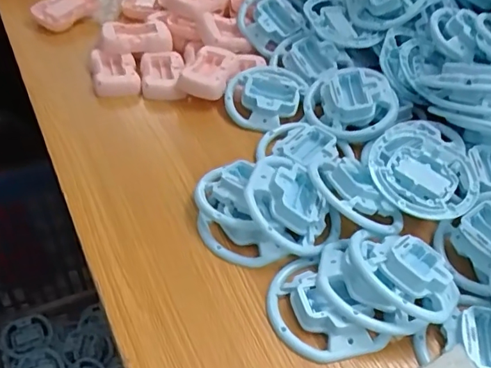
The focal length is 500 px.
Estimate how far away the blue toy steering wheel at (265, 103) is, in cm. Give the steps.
Edges: (223, 95), (304, 95)
Real span ~ 9.5 cm
Apparent span = 304 - 223 = 81 px
Depth = focal length * real span / apparent span = 500 * 9.5 / 81 = 58.6 cm
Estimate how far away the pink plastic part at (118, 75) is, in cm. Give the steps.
Edges: (90, 75), (139, 75)
Real span ~ 5.8 cm
Apparent span = 139 - 90 = 49 px
Depth = focal length * real span / apparent span = 500 * 5.8 / 49 = 59.2 cm
